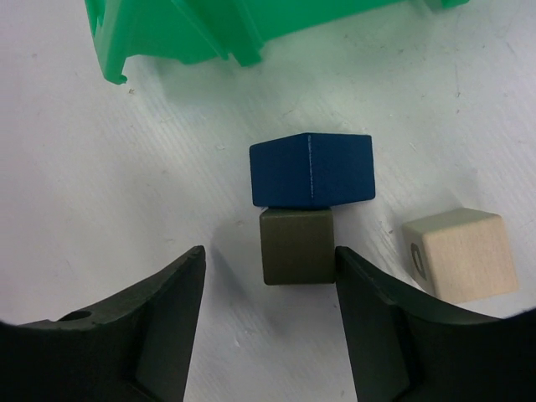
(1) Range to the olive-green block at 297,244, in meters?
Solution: 0.131
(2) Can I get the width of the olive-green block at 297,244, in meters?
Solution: 0.029
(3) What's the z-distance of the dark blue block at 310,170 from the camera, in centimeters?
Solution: 13.1
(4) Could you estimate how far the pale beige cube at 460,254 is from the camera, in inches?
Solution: 4.9
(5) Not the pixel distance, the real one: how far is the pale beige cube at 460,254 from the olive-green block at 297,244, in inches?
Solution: 2.4
